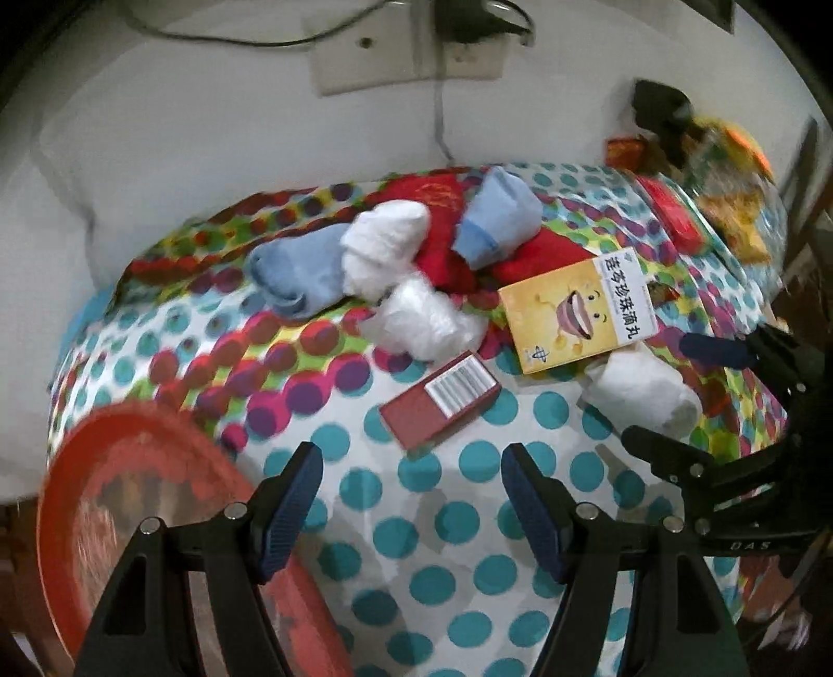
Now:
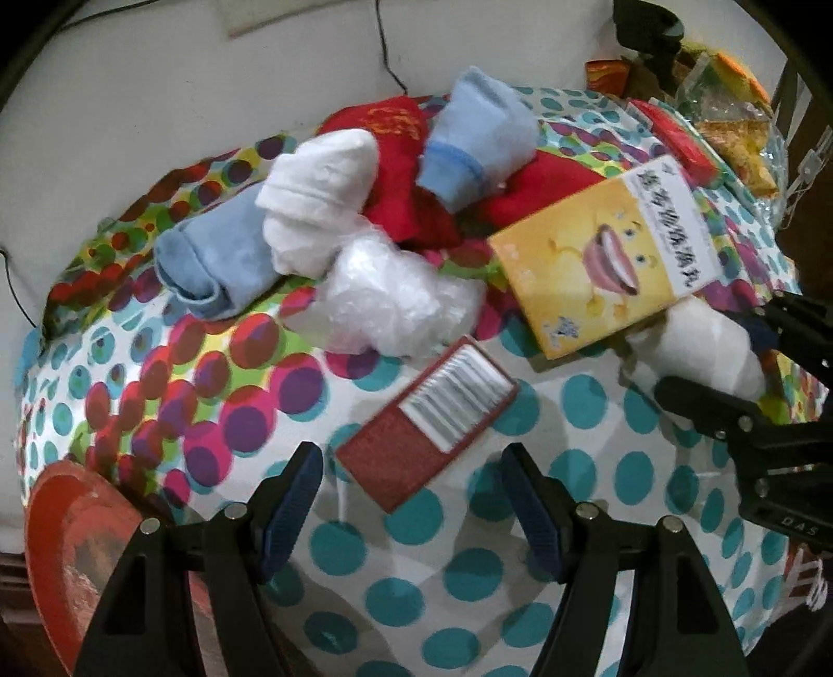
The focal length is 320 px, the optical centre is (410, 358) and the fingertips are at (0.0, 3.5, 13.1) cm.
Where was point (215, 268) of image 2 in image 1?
[301, 280]
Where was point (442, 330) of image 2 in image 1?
[457, 345]
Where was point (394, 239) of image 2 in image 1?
[432, 283]
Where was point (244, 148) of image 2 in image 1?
[321, 188]
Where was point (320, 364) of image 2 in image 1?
[368, 360]
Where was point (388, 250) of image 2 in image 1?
[427, 289]
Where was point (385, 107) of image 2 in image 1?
[435, 183]
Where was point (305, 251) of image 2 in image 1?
[371, 281]
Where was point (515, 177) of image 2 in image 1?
[520, 248]
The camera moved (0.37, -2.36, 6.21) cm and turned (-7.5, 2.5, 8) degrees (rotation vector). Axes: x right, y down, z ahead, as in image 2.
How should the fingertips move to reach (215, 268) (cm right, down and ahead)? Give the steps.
In image 1: (301, 280)
Lens distortion: too large to triangulate
Depth ~ 13.1 cm
Right of the camera ~ -9.5 cm
Down from the camera ~ -4.4 cm
Offset = (right, down, depth) - fingertips = (-9.5, -4.4, 13.1) - (0.0, 3.5, 13.1) = (-9.5, -7.9, 0.0) cm
Is that point where the fingertips would close? no
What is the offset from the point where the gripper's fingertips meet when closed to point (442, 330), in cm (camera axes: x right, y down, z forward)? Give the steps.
In image 1: (457, 345)
Lens distortion: small
Without the rotation = (457, 345) rotated by (7.5, -2.5, -8) degrees = (438, 297)
Shift in y = 297 - 330 = -33 px
Pixels from centre = 297 - 358 = -61 px
Depth = (focal length * move down - pixels from centre * move ahead) / shift = (320 * (-2.36) - (-61) * 6.21) / (-33) = (-755.2 - (-378.81)) / (-33) = -376.39 / (-33) = 11.4 cm
Right of the camera = (x - centre x) * depth / focal length = (442 - 410) * 11.4 / 320 = 1.1 cm
Down from the camera = (y - centre y) * depth / focal length = (330 - 358) * 11.4 / 320 = -1.0 cm
Offset = (right, down, depth) - fingertips = (1.1, -1.0, 11.4) - (0.0, 3.5, 13.1) = (1.1, -4.5, -1.7) cm
Is that point where the fingertips would close? no
